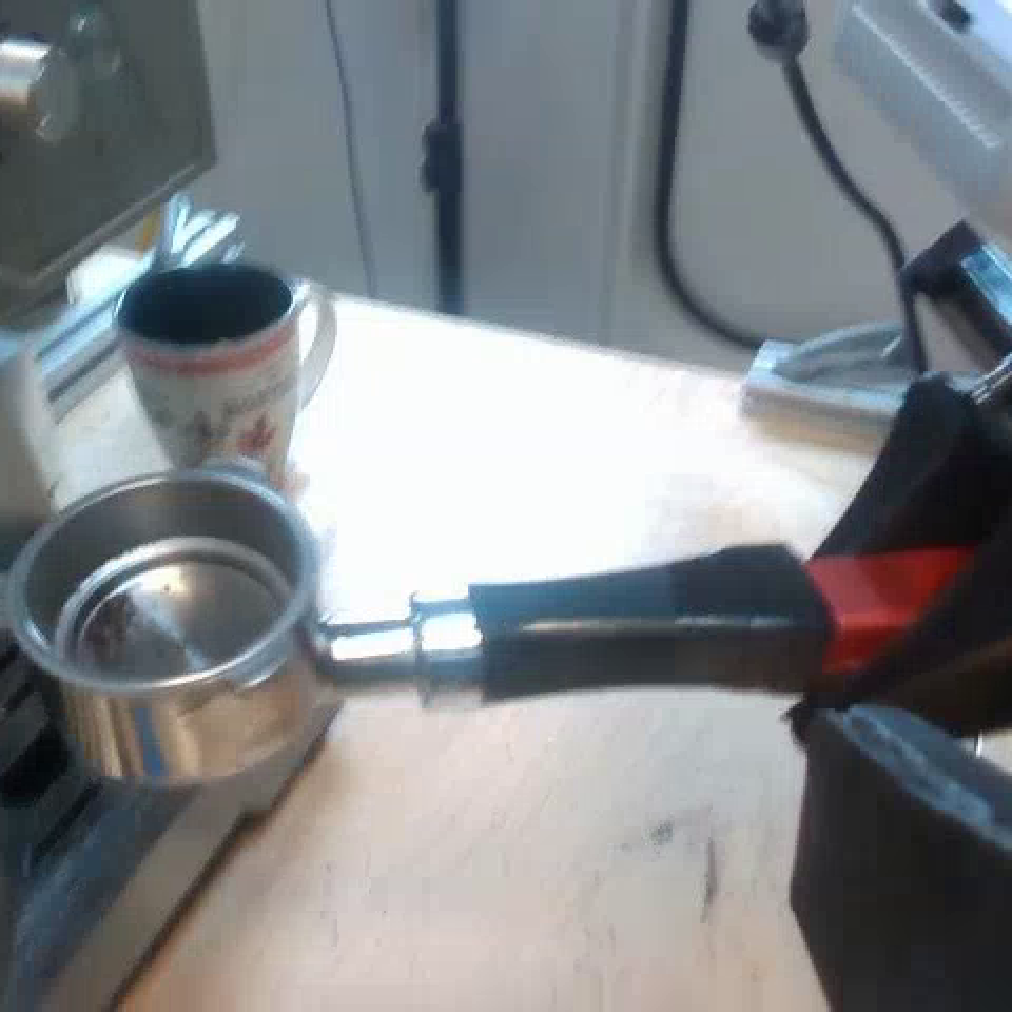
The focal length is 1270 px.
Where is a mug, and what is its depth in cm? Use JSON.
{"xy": [216, 365], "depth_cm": 54.1}
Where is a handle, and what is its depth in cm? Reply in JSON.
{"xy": [644, 623], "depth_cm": 29.2}
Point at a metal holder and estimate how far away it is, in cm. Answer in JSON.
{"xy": [165, 633], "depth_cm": 32.6}
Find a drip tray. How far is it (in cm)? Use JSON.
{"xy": [49, 838], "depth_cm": 39.1}
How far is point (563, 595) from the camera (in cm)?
30.1
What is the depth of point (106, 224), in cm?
33.0
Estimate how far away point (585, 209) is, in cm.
140.3
